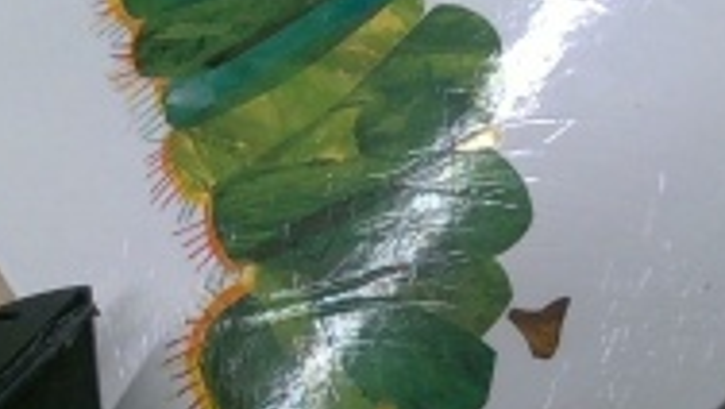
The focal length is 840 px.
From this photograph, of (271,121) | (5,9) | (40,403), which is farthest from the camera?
(5,9)

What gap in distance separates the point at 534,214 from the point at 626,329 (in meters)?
0.014

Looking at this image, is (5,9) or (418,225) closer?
(418,225)

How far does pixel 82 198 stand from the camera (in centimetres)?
10.3

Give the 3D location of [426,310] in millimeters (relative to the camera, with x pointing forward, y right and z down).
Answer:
(82, 6, 10)

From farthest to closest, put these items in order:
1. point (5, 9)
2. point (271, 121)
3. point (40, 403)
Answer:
point (5, 9) > point (271, 121) > point (40, 403)

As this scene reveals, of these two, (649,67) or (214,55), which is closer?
(649,67)

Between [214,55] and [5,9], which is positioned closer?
[214,55]

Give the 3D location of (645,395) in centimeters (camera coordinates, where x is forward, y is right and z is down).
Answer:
(7.3, 2.5, 1.7)

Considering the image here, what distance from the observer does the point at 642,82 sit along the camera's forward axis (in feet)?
0.273

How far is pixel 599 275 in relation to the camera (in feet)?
0.256

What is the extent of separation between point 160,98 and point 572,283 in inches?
2.17

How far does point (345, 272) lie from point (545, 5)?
3.5 cm

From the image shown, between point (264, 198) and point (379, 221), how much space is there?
14 mm

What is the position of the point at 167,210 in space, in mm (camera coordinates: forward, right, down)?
(97, -22, 1)

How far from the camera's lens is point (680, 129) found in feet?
0.264

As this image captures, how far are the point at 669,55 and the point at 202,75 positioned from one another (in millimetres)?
53

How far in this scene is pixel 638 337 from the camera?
0.246 feet

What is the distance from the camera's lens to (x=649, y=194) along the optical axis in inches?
3.11

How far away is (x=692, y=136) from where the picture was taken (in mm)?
80

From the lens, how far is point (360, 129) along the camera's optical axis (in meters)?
0.092

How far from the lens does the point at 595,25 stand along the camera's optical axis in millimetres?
87
